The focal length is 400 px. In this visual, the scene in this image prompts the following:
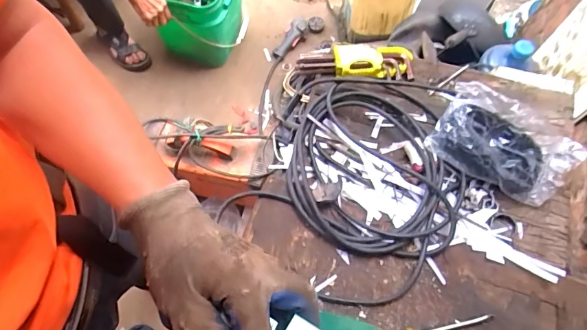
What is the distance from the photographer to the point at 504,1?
1.813 metres

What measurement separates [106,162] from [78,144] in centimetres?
3.1

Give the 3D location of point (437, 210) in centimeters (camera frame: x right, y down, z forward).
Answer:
(18.5, 5.9, 51.8)

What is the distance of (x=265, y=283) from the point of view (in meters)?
0.280

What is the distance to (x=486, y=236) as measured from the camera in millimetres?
509

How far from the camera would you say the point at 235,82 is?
157.9 cm

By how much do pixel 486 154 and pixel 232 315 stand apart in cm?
40.0

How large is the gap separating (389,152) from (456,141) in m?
0.088

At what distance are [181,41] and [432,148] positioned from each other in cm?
123.9

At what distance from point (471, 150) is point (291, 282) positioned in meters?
0.337

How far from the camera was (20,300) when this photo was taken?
32.2cm

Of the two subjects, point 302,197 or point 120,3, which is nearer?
point 302,197

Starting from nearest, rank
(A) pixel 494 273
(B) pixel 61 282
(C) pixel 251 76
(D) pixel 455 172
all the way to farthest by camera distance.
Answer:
1. (B) pixel 61 282
2. (A) pixel 494 273
3. (D) pixel 455 172
4. (C) pixel 251 76

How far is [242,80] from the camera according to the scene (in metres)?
1.584

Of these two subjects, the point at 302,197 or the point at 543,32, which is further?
the point at 543,32

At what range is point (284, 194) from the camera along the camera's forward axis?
53.0cm

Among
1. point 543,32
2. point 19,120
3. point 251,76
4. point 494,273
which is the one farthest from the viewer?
point 251,76

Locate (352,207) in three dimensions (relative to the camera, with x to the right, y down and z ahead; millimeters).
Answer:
(77, 55, 525)

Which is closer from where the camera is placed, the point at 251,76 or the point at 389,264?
the point at 389,264

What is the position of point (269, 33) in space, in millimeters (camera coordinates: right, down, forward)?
(-97, -540, 1655)

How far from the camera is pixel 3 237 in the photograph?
11.67 inches

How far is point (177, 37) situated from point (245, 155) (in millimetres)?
642

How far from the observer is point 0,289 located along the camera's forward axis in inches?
12.02
